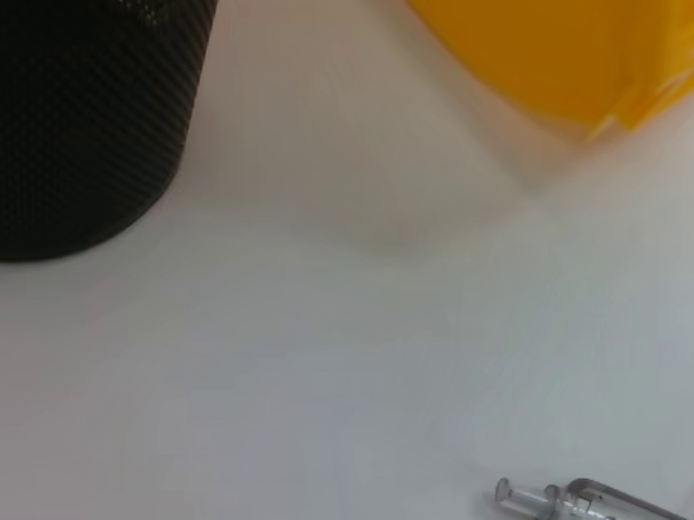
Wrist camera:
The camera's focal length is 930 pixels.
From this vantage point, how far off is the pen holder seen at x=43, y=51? 153 mm
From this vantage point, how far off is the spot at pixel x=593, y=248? 263 mm
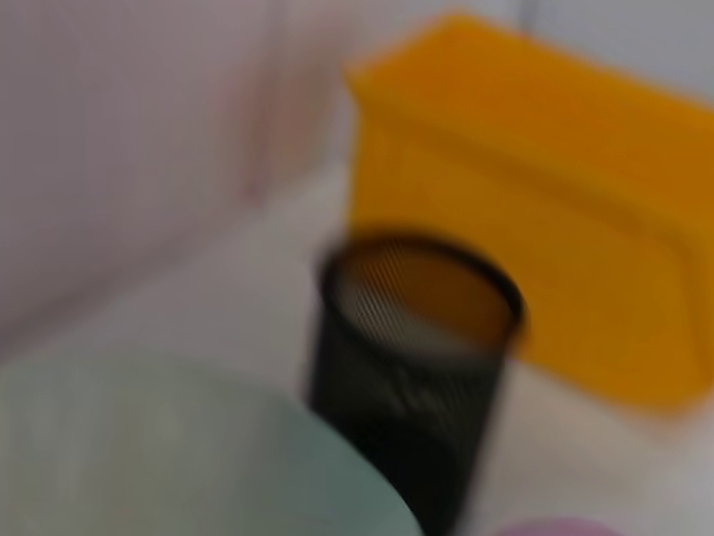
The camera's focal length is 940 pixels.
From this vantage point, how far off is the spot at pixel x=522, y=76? 567 mm
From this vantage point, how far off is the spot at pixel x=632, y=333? 440 mm
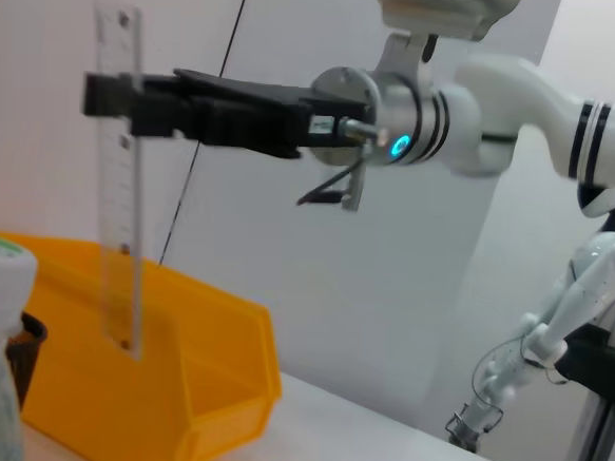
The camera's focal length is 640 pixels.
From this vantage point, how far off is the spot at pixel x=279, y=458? 556 mm
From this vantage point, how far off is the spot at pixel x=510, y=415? 2156 mm
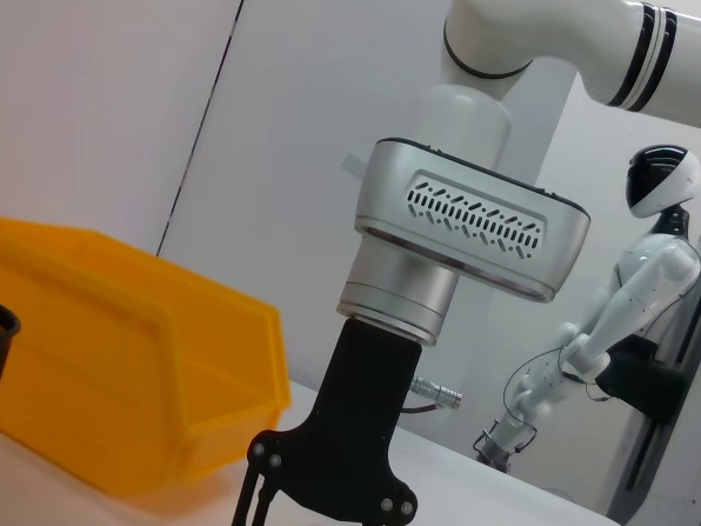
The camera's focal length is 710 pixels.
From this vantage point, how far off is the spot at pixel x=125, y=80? 698 mm
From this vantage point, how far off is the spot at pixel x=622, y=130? 2245 mm
